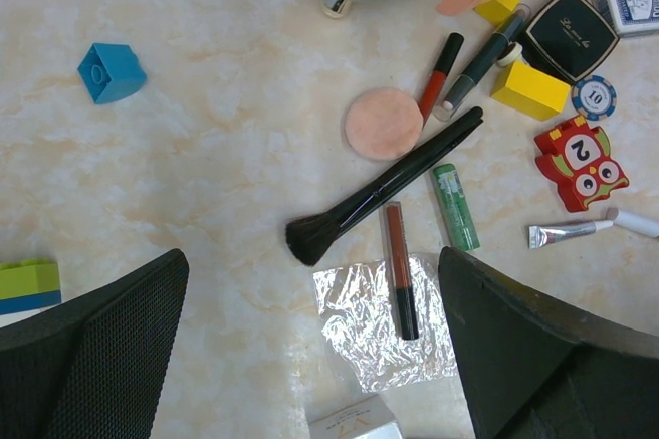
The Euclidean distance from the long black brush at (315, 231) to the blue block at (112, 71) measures 0.184 meters.
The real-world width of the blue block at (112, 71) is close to 0.044 meters.
